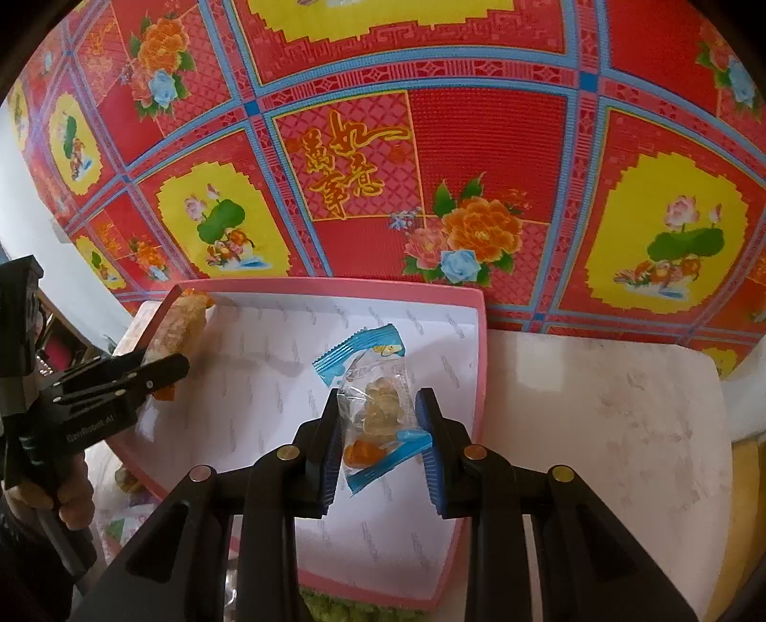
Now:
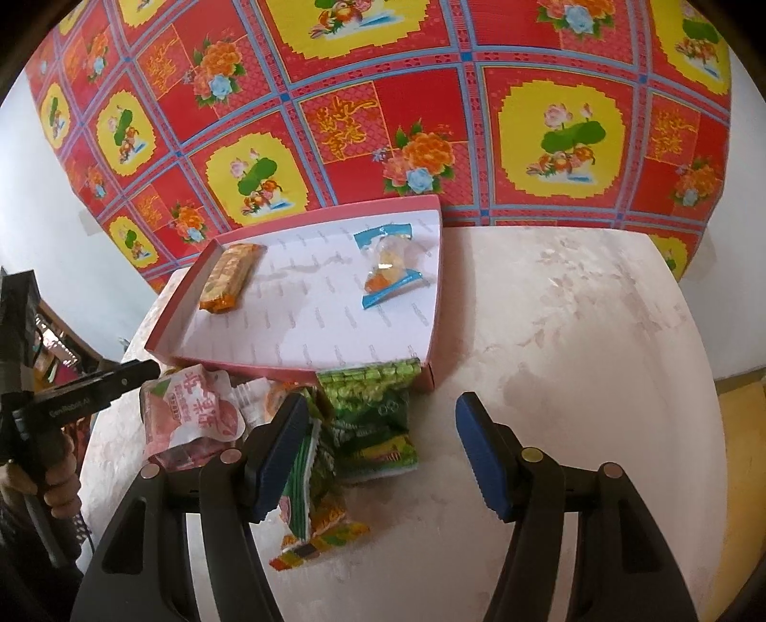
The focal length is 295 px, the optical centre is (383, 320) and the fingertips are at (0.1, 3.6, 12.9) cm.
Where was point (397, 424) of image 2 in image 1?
out of view
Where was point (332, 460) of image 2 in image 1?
out of view
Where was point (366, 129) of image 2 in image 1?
[386, 176]
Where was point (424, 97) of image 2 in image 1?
[498, 137]
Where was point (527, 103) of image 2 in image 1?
[653, 185]
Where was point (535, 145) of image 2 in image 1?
[640, 247]
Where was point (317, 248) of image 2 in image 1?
[300, 328]
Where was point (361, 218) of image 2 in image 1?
[363, 300]
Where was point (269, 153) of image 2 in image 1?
[233, 194]
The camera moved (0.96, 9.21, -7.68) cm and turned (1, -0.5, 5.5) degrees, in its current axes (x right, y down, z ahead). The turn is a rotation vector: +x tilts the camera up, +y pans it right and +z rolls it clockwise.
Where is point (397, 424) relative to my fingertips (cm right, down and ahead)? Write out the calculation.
Match in image 1: out of view, so can't triangulate
Estimated depth ~ 14.4 cm
Right of the camera ~ 0.7 cm
Down from the camera ~ 5.3 cm
From the fingertips = (right, down, depth) - fingertips = (0.7, 5.3, 14.4) - (0.1, 3.6, 12.9) = (0.6, 1.7, 1.5) cm
Is that point where the fingertips would close? no
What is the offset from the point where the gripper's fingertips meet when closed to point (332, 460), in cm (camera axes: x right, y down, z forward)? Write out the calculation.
Match in image 1: out of view, so can't triangulate
Estimated depth ~ 12.9 cm
Right of the camera ~ -2.4 cm
Down from the camera ~ 6.8 cm
From the fingertips = (right, down, depth) - fingertips = (-2.4, 6.8, 12.9) - (0.1, 3.6, 12.9) = (-2.5, 3.2, 0.0) cm
Is that point where the fingertips would close? no
